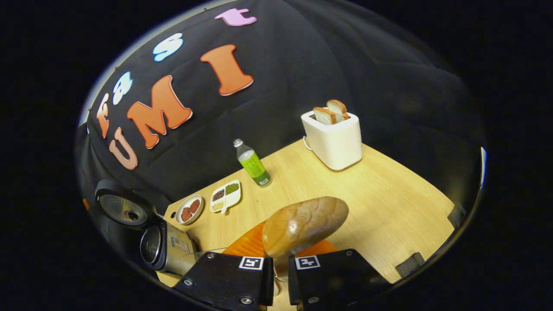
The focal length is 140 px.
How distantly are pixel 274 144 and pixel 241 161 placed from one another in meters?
0.323

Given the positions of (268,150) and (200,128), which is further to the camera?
(268,150)

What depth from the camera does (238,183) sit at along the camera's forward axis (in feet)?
1.892

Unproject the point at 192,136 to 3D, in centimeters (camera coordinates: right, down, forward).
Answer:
(-43.1, -12.4, 60.0)

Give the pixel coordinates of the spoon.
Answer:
(304, 224)

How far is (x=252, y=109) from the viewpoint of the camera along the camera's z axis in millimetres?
618

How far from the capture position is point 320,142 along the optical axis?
0.403 meters

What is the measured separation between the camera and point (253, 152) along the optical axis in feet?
1.492

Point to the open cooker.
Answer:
(149, 242)

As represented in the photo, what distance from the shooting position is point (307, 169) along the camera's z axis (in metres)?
0.487

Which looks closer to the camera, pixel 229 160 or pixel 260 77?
pixel 260 77

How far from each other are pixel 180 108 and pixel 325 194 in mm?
738

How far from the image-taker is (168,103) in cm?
47.0

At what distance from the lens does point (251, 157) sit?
1.461ft

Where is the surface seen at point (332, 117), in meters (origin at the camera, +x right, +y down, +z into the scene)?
(0.149, -0.124, 0.337)

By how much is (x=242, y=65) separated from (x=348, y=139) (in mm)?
581

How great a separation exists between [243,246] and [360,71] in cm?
85.3

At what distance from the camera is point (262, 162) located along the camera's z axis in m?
0.675

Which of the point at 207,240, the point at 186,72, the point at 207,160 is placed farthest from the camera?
the point at 207,160
